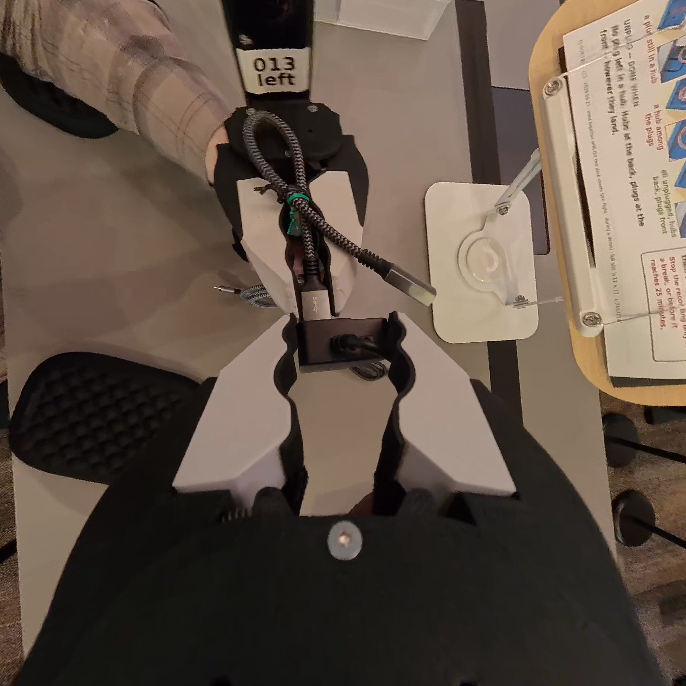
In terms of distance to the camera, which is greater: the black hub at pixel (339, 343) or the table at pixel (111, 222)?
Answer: The table, it's more distant.
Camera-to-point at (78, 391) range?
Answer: 11.8 inches.
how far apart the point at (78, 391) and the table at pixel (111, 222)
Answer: Roughly 7.5 inches.
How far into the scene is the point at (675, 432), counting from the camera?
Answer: That's 55.5 inches.
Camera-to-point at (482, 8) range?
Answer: 17.0 inches.
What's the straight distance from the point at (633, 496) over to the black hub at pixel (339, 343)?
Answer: Just about 75.1 inches.
